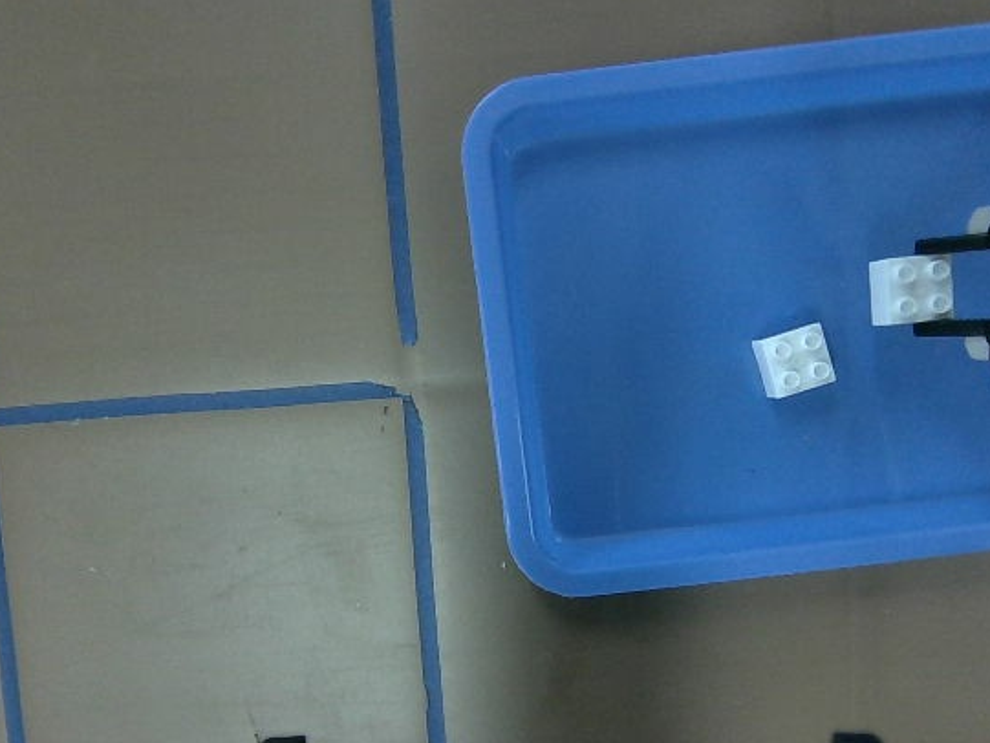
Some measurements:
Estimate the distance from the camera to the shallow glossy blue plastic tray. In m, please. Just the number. 0.457
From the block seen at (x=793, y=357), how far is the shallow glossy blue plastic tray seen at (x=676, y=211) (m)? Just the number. 0.100
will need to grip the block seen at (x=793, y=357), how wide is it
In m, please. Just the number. 0.036
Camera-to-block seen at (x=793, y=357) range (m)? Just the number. 0.444
